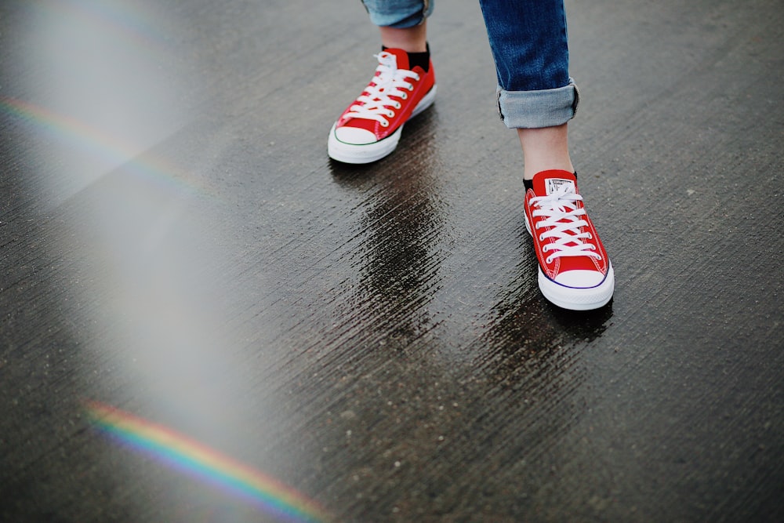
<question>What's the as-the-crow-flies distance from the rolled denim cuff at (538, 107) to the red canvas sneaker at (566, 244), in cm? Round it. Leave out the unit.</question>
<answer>19</answer>
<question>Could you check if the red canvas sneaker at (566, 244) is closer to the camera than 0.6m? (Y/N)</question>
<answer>N</answer>
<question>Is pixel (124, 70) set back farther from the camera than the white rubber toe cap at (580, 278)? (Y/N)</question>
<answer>Y</answer>
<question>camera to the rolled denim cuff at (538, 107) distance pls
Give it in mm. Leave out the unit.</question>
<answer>1431</answer>
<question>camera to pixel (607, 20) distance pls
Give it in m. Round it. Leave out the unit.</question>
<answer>2.08</answer>
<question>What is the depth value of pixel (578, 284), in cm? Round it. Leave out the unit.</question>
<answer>138</answer>
